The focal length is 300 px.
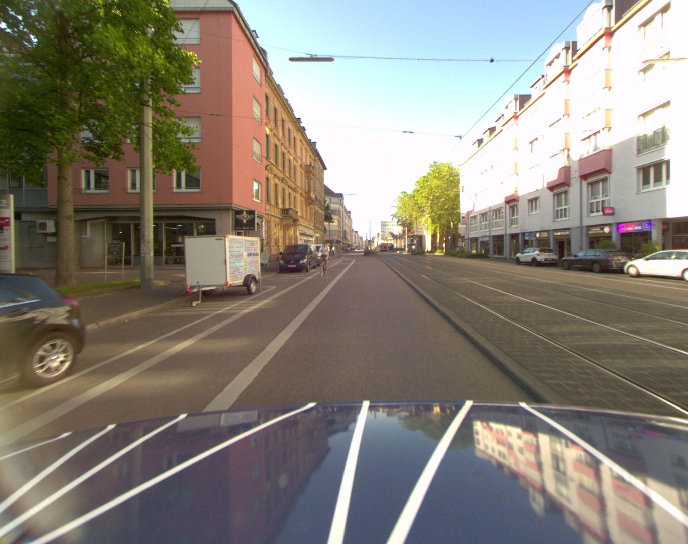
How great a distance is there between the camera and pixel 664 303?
416 inches

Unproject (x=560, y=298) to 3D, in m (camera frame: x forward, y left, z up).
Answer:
(10.90, -8.09, -0.99)

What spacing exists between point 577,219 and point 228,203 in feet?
83.5

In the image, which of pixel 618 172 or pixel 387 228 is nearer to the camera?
pixel 618 172

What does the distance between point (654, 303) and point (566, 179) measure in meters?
16.4

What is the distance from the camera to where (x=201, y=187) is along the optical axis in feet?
60.6

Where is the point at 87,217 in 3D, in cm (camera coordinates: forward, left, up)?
(1945, 1539, 336)

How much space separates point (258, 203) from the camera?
22.7 m

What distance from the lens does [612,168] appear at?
18.5 meters

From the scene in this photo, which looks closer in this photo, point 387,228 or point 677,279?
point 677,279

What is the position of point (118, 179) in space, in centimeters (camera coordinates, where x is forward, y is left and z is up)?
(1886, 1337, 557)

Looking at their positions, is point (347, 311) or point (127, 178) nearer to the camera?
point (347, 311)

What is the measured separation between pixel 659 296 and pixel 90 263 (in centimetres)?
3063

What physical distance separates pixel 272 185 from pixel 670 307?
25900 mm

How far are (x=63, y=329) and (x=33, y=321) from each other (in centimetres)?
30

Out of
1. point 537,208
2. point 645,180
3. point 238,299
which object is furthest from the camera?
point 537,208

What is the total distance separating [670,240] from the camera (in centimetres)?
1782

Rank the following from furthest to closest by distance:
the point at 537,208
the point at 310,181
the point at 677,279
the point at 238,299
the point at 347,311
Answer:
the point at 310,181 > the point at 537,208 > the point at 677,279 > the point at 238,299 > the point at 347,311

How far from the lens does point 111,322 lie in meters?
7.71

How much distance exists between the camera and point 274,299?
10.6m

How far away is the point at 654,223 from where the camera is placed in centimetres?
1601

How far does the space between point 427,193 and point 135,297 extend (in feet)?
165

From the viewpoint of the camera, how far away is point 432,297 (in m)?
11.2
